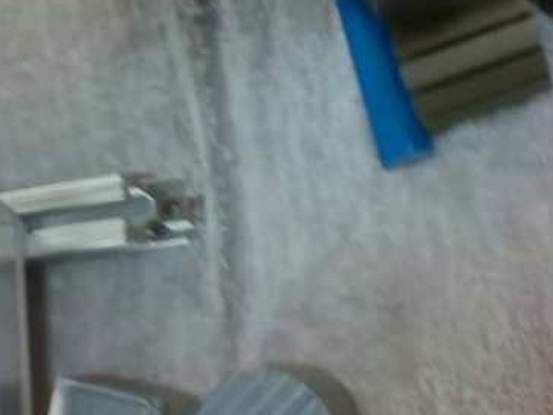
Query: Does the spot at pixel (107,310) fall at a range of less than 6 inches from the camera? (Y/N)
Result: N
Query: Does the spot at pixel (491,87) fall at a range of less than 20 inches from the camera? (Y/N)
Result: Y
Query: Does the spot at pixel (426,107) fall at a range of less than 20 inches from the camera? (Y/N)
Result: Y
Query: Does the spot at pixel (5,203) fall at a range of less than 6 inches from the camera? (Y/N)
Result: N
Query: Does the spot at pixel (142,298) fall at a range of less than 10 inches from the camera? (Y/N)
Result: N
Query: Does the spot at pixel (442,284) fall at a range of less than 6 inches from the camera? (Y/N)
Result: N
